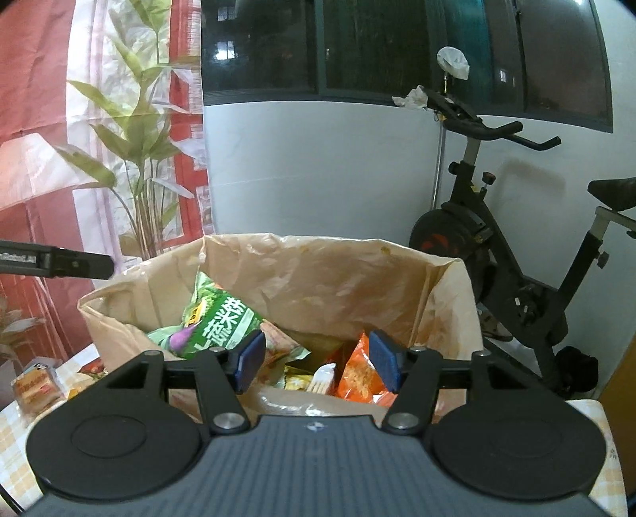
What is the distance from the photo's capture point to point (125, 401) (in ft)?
0.178

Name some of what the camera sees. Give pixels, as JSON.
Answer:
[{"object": "table", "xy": [15, 421]}]

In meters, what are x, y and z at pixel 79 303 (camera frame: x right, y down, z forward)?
(-0.200, 0.034, 0.191)

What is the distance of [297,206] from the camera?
118.0 centimetres

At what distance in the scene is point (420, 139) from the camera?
4.312 feet

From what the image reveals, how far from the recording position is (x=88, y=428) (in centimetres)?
4.1

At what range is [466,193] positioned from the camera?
102.0 centimetres

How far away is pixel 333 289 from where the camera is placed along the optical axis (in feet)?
1.063

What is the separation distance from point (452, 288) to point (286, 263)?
182mm

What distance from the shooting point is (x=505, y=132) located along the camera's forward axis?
636 millimetres

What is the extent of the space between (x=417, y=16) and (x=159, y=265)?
1830 millimetres

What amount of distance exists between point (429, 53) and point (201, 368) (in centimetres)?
183.4

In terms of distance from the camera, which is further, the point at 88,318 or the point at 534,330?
the point at 534,330

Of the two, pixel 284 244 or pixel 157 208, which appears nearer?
pixel 284 244

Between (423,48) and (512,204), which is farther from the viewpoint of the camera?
(423,48)

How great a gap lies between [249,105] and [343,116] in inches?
15.87

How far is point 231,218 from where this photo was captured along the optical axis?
3.537 feet

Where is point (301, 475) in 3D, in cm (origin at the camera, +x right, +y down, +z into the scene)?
(-0.2, 3.6, 4.1)
